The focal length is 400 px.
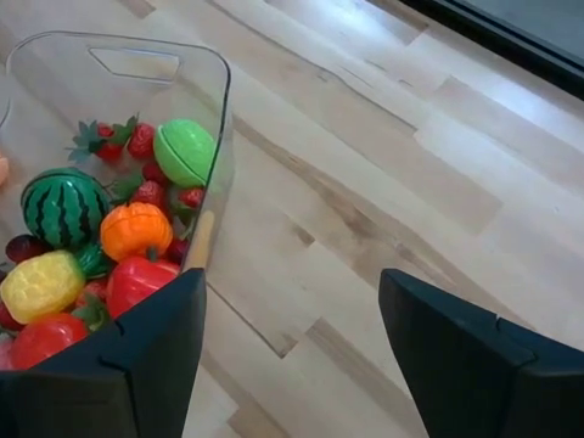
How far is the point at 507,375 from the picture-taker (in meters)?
0.063

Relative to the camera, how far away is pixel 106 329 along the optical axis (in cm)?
6.8

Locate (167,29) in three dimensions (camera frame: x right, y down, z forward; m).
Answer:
(-0.138, -0.210, 0.428)

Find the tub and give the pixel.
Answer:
[225,85]

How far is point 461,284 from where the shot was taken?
0.313 metres

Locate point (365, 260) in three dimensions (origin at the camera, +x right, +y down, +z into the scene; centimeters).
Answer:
(5.8, 3.3, 32.1)

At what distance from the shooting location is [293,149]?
0.364 m

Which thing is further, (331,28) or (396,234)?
(331,28)

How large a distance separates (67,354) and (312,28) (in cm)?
43.3

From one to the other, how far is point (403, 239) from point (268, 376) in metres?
0.151

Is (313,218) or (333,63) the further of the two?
(333,63)

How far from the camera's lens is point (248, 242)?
1.073 feet

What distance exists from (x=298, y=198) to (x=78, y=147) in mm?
200

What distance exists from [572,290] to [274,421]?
0.242 m

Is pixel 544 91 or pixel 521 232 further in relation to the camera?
pixel 544 91

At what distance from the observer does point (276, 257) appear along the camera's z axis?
1.055ft

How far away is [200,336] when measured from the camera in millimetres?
96

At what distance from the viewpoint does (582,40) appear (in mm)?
456
